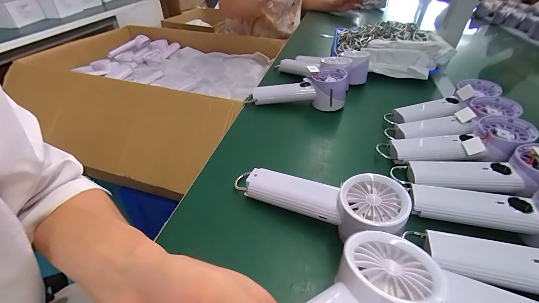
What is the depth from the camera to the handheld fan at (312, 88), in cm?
49.0
